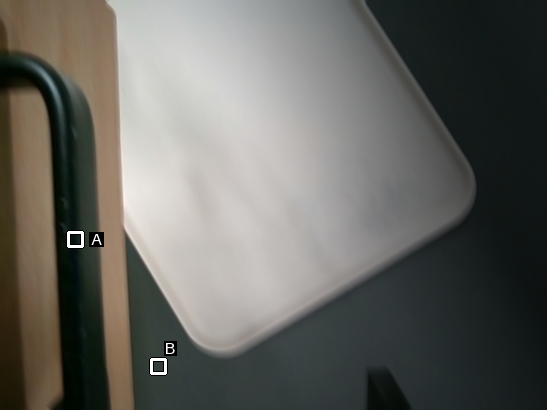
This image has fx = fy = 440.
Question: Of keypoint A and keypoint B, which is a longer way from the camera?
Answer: Keypoint B, I'd say.

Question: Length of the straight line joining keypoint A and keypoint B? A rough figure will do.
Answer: Around 304 mm.

